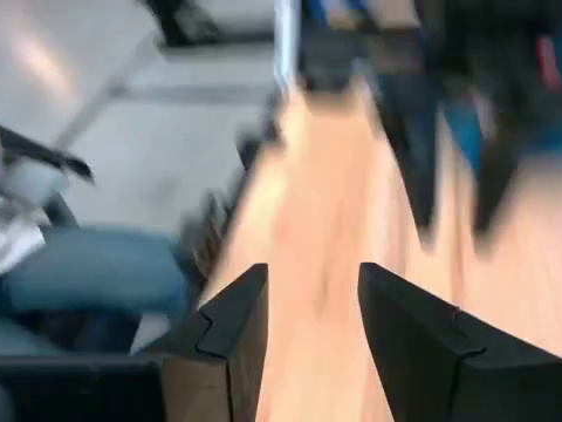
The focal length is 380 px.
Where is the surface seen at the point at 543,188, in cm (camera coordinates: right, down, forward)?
(26.7, -2.3, 38.1)

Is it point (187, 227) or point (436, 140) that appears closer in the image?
point (436, 140)

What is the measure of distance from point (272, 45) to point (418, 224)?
0.534 meters

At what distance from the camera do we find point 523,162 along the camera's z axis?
0.183 metres

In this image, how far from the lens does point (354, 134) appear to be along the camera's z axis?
1.588 ft

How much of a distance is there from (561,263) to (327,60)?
0.290 metres

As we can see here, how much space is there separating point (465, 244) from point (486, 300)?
58 mm

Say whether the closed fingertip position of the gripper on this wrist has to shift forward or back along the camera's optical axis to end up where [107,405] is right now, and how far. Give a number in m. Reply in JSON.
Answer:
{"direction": "back", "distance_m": 0.075}

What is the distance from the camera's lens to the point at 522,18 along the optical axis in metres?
0.176

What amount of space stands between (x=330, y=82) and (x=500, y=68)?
0.270 feet

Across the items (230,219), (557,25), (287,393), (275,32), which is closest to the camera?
(557,25)

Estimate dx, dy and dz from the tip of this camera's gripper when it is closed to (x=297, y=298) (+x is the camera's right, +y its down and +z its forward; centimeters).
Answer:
(0.7, 6.2, 23.9)

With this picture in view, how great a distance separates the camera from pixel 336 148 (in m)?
0.472

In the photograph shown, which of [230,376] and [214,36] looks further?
[214,36]

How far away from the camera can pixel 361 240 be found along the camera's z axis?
0.378m

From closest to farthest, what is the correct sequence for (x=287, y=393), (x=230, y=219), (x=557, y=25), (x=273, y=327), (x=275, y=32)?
(x=557, y=25), (x=287, y=393), (x=273, y=327), (x=230, y=219), (x=275, y=32)

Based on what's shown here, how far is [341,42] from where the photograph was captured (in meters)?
0.183

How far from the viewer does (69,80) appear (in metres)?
2.470

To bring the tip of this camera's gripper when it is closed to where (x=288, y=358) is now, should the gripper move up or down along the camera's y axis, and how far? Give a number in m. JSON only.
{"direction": "down", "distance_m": 0.105}

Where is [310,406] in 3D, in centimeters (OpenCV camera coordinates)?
(2.3, 14.9, 28.7)

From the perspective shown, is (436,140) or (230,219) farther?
(230,219)

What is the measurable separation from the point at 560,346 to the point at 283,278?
8.93 inches

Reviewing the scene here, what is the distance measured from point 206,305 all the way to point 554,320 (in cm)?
32.7

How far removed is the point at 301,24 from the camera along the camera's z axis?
1.867 ft

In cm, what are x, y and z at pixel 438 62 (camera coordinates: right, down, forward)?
(7.7, -7.3, 18.5)

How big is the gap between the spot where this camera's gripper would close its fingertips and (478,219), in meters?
0.134

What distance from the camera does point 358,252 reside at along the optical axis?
1.211 feet
